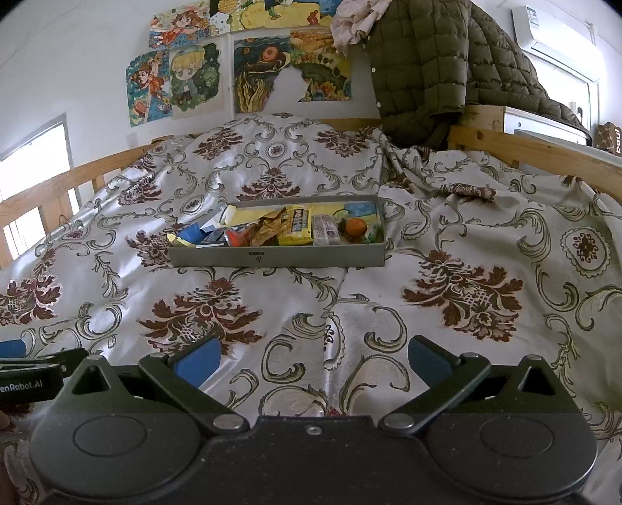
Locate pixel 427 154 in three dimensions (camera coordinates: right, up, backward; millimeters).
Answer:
(297, 301, -689)

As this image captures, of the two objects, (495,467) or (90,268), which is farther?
(90,268)

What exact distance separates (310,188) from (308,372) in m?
0.557

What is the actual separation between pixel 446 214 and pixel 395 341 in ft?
0.964

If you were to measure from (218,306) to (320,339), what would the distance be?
0.476ft

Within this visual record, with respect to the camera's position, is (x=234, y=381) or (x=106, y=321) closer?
(x=234, y=381)

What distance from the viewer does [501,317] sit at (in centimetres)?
27.7

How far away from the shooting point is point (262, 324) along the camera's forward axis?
0.328m

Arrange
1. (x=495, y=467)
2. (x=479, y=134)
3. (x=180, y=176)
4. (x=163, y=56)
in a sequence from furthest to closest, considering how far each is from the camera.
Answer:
(x=163, y=56), (x=180, y=176), (x=479, y=134), (x=495, y=467)

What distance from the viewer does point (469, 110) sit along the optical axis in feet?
2.087

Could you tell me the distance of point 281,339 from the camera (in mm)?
305

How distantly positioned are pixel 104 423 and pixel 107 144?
5.383 ft

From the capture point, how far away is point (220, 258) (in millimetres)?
427

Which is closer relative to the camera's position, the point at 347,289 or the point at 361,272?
the point at 347,289

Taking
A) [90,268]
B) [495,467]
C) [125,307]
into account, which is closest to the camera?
[495,467]

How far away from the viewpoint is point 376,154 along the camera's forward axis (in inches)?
31.46

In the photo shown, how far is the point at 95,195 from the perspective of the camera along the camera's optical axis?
1.983 feet

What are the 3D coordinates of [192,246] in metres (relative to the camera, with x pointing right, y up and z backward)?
(-0.203, 0.035, -0.454)

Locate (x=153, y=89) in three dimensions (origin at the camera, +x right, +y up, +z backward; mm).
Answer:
(-766, 851, -1033)

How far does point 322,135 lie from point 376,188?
0.315m

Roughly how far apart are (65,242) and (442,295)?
0.601m

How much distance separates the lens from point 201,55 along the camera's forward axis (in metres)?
0.984

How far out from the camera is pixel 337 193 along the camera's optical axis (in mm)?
686
